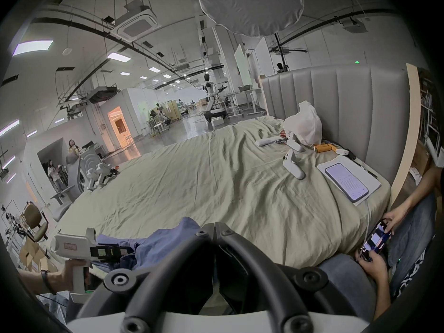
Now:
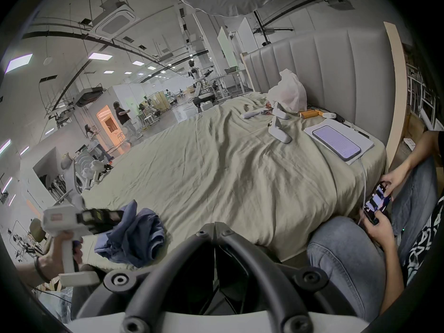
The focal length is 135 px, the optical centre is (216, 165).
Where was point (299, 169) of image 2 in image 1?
[310, 209]
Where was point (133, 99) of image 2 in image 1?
[146, 105]
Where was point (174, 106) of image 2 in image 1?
[185, 116]
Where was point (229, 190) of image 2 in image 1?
[244, 224]
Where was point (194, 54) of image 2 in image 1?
[210, 67]
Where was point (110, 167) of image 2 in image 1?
[116, 172]
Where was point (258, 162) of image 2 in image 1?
[272, 197]
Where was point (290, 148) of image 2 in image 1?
[303, 185]
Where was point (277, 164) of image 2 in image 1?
[290, 201]
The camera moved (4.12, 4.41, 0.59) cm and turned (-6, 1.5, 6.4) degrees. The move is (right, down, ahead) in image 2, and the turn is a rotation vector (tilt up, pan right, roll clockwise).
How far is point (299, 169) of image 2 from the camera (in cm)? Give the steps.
Match in image 1: (310, 209)
Lens distortion: too large to triangulate
Estimated depth: about 28.6 cm
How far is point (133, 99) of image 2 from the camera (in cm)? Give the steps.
Match in image 1: (146, 105)
Lens distortion: too large to triangulate
Estimated depth: about 581.7 cm
